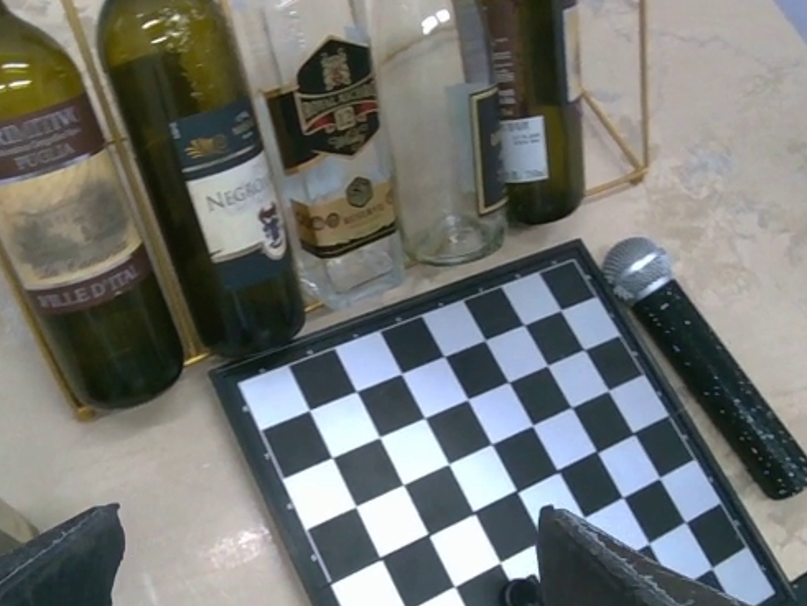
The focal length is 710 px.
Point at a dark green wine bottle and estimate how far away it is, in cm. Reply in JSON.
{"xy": [527, 160], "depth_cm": 50.9}
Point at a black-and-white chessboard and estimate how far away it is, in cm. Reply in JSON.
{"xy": [475, 407], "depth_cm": 49.6}
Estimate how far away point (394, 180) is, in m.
0.464
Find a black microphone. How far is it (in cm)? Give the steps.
Position in the image: (722, 387)
Endpoints: (619, 242), (794, 494)
Size in pixels = √((794 - 619)² + (494 - 242)²) = 307 px
True size ≈ 22.9 cm
Distance = focal length · true size / size in pixels = 710 · 22.9 / 307 = 53.0 cm
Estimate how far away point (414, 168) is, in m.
0.478
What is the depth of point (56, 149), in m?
0.345
